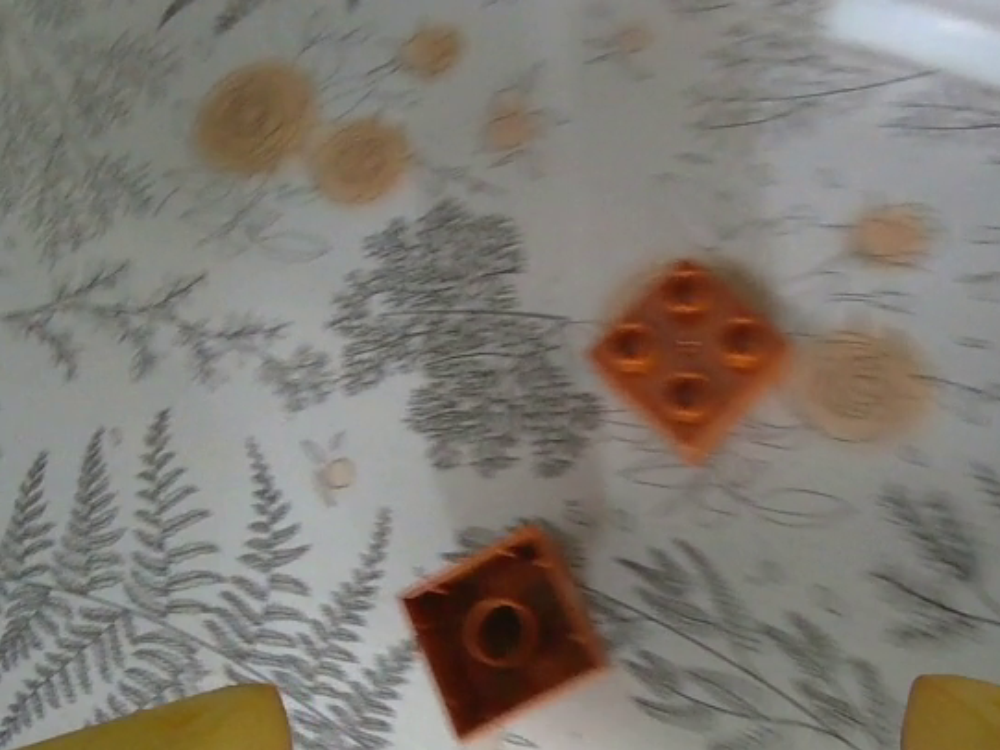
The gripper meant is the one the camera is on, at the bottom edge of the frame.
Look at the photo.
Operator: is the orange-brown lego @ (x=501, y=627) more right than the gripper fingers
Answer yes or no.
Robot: no
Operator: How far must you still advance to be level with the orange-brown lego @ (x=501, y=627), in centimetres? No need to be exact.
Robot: 5 centimetres
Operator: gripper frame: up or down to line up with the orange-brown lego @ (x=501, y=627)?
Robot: down
